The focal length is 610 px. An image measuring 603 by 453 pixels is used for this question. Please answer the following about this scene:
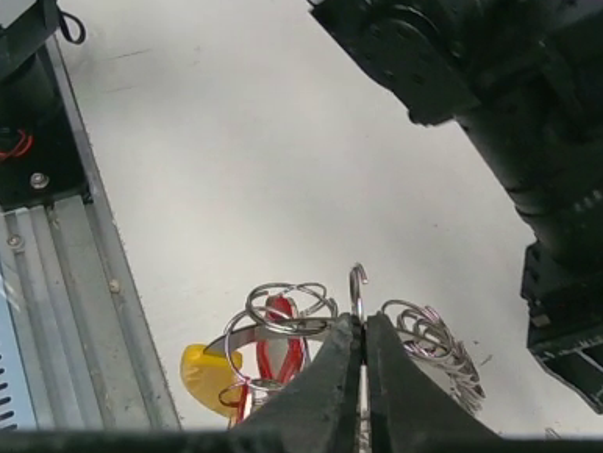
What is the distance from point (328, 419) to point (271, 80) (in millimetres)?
551

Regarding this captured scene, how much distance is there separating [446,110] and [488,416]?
0.277 meters

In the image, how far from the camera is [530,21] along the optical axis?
0.788ft

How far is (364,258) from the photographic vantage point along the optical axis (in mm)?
510

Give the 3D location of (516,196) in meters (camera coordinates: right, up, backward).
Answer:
(0.109, 0.016, -0.299)

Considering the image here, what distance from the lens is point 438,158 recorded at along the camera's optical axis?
22.24 inches

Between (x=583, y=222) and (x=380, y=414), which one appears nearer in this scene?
(x=380, y=414)

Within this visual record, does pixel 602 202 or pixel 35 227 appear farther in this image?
pixel 35 227

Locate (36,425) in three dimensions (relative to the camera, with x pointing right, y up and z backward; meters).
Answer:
(-0.183, -0.139, -0.439)

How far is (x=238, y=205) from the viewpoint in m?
0.532

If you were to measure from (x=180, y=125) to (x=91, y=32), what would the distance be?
14.6 cm

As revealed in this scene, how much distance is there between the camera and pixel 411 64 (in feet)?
0.838

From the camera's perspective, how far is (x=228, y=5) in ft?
2.146

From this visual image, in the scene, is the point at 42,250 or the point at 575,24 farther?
the point at 42,250

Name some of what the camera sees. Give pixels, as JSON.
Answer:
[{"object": "silvery keyring", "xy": [356, 281]}, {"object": "red tag", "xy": [272, 358]}, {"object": "yellow tag", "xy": [206, 370]}]

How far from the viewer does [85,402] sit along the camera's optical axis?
17.63 inches

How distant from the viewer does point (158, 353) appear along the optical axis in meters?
0.464

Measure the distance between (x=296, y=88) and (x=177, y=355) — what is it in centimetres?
28.2
